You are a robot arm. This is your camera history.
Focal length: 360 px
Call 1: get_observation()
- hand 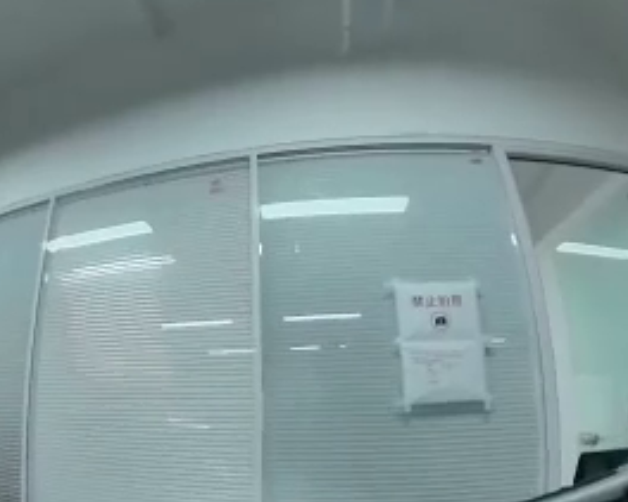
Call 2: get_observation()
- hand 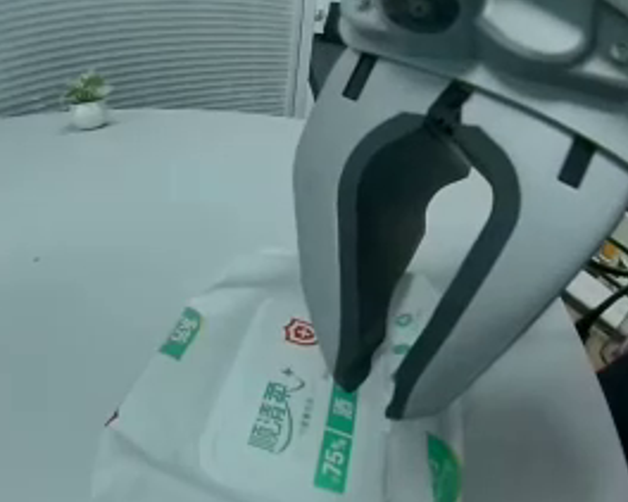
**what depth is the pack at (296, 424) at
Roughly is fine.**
12 centimetres

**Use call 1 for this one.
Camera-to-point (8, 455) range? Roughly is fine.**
115 centimetres

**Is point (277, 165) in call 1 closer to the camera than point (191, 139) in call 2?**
no

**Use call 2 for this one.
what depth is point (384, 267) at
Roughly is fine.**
14 centimetres

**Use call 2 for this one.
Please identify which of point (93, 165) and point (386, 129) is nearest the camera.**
point (386, 129)

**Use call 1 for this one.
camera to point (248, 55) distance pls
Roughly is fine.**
218 centimetres

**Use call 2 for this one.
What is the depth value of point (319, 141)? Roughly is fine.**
13 centimetres

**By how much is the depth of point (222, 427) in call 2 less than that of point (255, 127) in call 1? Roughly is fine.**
178 centimetres

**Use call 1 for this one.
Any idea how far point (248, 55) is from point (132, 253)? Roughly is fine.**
141 centimetres

